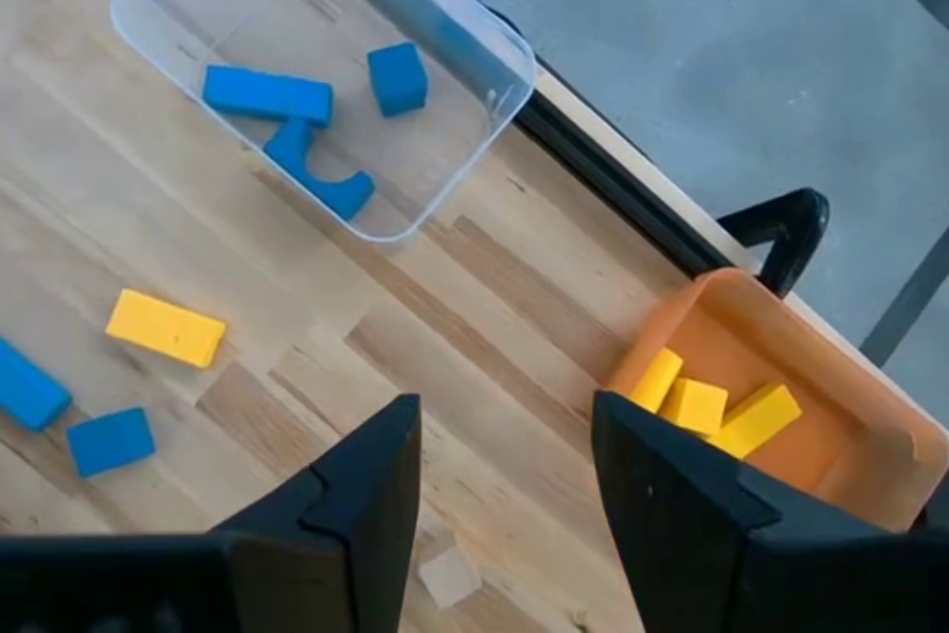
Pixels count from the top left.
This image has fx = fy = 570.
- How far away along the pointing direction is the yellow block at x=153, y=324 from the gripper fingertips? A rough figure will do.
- about 9 inches
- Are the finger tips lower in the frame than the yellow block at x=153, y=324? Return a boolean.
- true
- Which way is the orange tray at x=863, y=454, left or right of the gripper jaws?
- right
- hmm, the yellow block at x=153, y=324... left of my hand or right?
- left
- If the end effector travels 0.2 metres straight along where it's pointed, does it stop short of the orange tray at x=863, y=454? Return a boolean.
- true
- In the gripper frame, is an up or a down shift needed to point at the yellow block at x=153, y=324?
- down
